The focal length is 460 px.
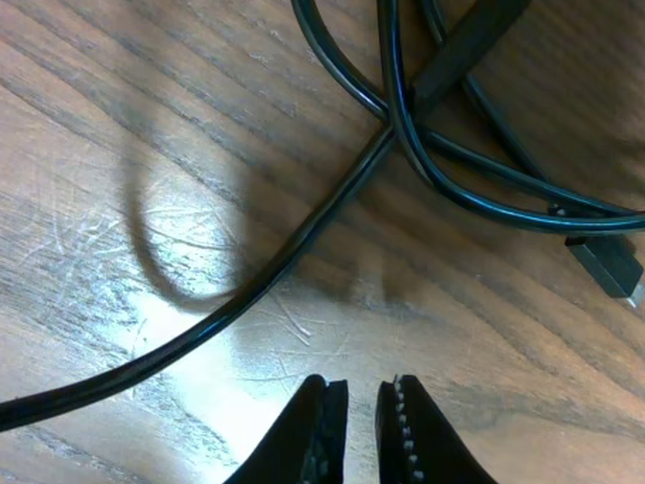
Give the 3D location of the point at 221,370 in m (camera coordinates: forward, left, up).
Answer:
(0.123, 0.026, -0.033)

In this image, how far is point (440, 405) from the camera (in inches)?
5.01

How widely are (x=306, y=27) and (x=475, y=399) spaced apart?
0.107 metres

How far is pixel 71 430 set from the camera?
126 millimetres

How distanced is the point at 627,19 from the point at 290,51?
0.081 m

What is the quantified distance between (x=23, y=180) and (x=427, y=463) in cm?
10.6

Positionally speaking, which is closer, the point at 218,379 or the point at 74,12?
the point at 74,12

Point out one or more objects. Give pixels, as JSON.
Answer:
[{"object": "black cables", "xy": [393, 126]}]

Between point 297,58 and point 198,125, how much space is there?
0.089ft

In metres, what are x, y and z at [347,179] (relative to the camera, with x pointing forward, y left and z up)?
(0.109, -0.006, 0.015)

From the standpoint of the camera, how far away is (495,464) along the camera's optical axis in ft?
0.436

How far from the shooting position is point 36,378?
122 mm

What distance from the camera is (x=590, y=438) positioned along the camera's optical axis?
0.132m

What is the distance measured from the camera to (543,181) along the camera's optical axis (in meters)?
0.109

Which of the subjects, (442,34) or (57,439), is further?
(57,439)

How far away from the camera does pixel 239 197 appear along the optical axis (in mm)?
112

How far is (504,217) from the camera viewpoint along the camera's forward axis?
0.105 metres

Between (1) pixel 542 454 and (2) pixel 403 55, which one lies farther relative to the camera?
(1) pixel 542 454
